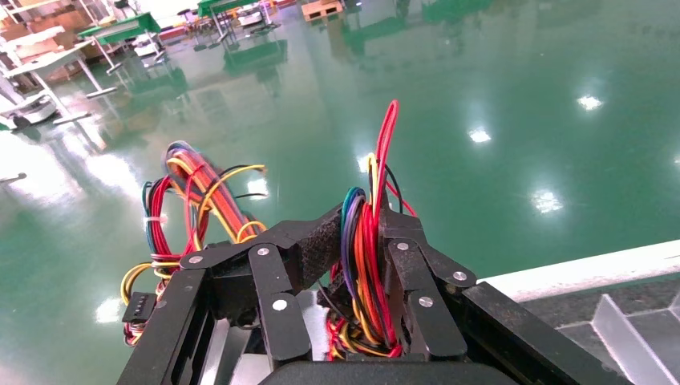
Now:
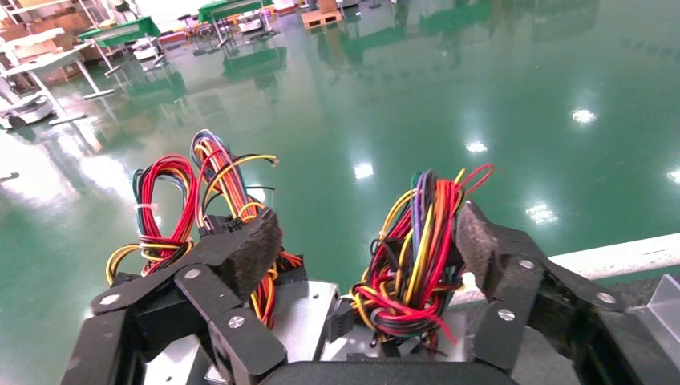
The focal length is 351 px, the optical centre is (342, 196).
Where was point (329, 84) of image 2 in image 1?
[331, 77]
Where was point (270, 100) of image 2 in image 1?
[272, 94]
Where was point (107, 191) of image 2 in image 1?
[114, 190]
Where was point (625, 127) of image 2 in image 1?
[633, 114]
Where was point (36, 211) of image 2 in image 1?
[44, 211]
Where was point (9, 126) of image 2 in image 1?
[14, 126]
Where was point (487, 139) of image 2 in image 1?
[492, 130]
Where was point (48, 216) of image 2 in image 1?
[56, 217]
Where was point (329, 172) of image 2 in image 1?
[334, 166]
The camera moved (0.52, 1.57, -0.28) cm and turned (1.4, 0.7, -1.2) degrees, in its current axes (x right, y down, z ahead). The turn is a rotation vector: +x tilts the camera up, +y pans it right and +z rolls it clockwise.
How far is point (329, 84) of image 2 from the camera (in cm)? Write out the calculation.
In image 1: (331, 77)
Lens distortion: small
With the camera's turn undone = (331, 77) rotated by (-1.4, -0.7, 1.2) degrees = (329, 86)
Disparity in y = 86 - 84 = 2 px, too small to triangulate
Estimated depth ≈ 317.4 cm
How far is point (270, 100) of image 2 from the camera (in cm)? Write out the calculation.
In image 1: (272, 94)
Lens distortion: small
With the camera's turn undone = (272, 94) rotated by (-1.4, -0.7, 1.2) degrees = (270, 102)
Disparity in y = 102 - 100 = 2 px, too small to triangulate
Estimated depth ≈ 316.3 cm
